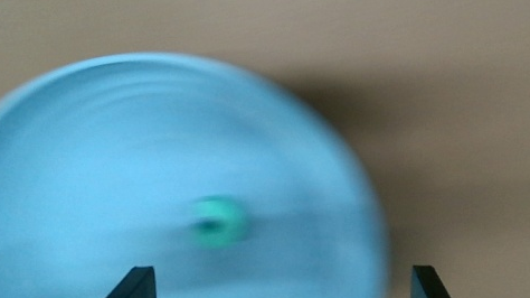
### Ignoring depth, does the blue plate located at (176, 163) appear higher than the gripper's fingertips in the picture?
Yes

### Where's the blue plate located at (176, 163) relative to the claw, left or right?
Left

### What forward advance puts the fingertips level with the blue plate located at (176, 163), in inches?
1.7 in

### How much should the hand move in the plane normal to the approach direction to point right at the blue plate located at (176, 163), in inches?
Left 2.1 in, then up 1.3 in

